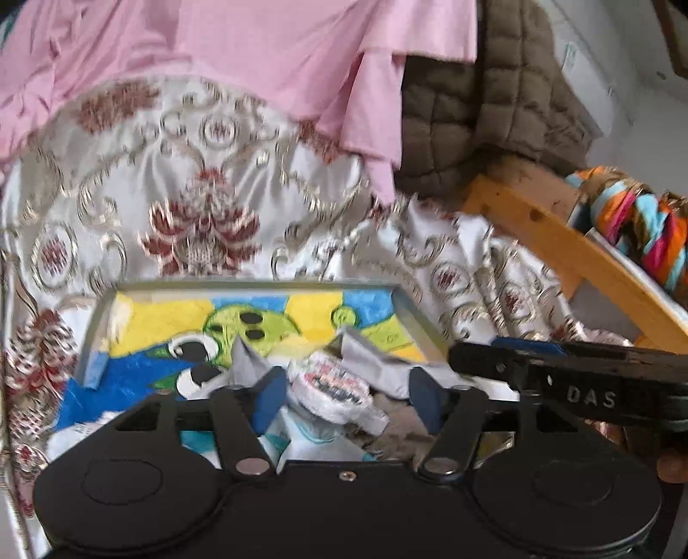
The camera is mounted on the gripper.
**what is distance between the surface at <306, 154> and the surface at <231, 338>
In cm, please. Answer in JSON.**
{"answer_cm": 32.3}

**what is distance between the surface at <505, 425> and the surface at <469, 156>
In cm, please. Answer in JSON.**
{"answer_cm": 65.9}

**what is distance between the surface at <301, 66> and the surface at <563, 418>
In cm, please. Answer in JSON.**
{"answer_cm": 91.5}

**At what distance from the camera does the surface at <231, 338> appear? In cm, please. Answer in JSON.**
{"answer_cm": 31.1}

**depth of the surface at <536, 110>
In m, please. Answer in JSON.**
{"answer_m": 0.465}

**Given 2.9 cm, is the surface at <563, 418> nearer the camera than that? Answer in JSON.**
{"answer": false}

